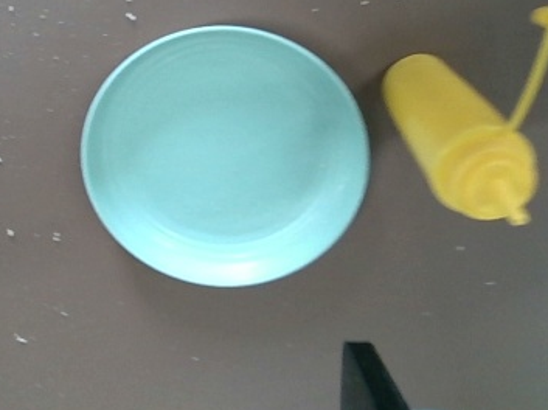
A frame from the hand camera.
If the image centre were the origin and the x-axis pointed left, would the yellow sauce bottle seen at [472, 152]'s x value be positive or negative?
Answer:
negative
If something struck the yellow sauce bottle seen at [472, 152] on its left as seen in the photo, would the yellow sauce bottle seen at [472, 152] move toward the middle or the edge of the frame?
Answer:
the edge
